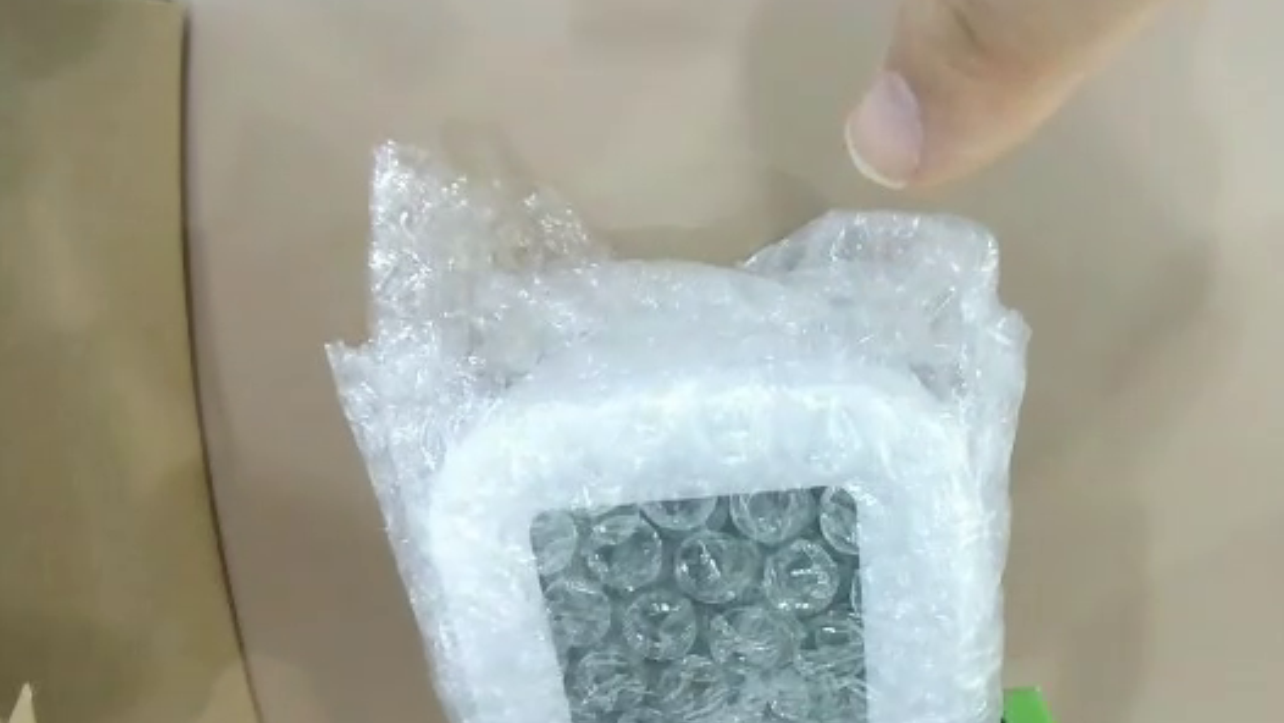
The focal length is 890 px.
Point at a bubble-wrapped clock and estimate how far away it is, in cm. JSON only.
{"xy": [696, 501], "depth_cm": 10.0}
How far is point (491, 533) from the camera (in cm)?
10.1
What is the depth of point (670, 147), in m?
0.144
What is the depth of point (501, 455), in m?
0.098
